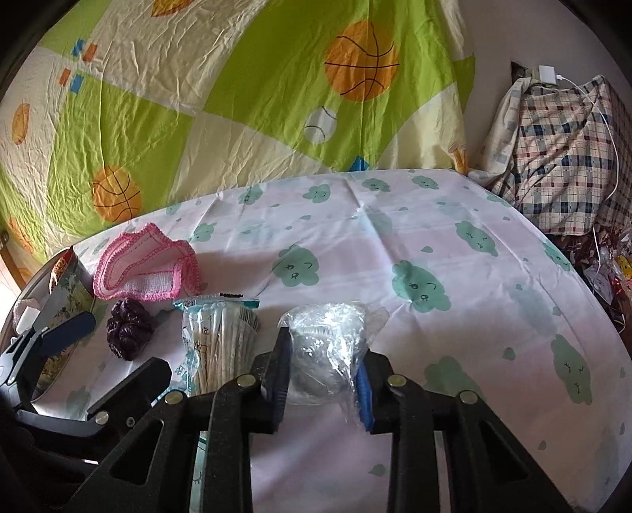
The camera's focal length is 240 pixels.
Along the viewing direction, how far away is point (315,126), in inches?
14.5 inches
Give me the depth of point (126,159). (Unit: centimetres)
32.1 centimetres
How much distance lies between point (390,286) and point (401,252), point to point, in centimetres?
5.1 centimetres
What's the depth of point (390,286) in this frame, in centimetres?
19.7 centimetres
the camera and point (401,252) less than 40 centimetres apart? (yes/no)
yes
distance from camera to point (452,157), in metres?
0.380 metres
